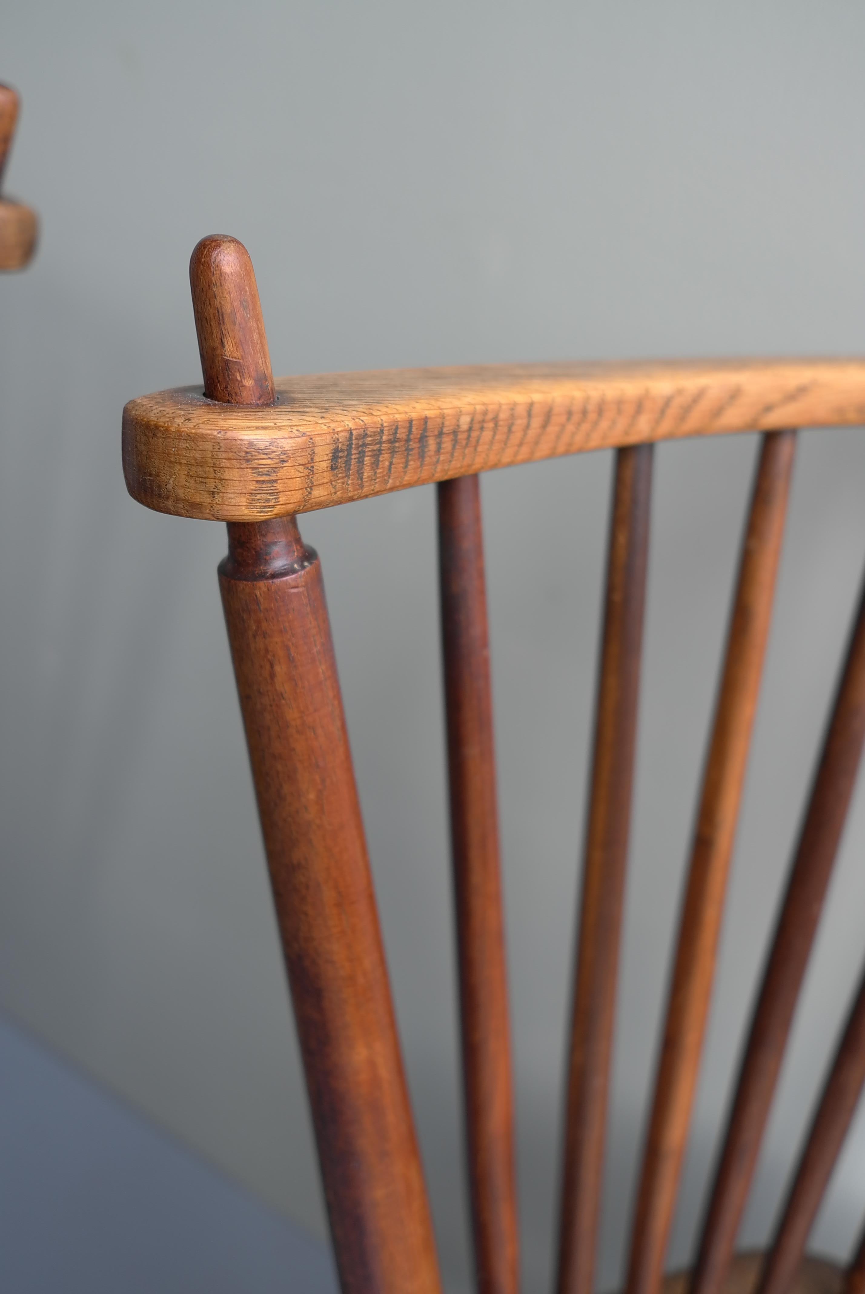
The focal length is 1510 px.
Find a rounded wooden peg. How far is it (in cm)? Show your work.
Location: (229, 324)
Opposite edges: (213, 234), (244, 404)
Span in the image = sqrt((244 - 213)^2 + (404 - 234)^2) = 173 px
Real span ≈ 4.3 cm
Depth = focal length * real span / span in the image = 1510 * 4.3 / 173 = 37.5 cm
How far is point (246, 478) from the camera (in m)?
0.375
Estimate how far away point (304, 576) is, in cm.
40.3
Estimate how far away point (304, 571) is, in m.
0.404
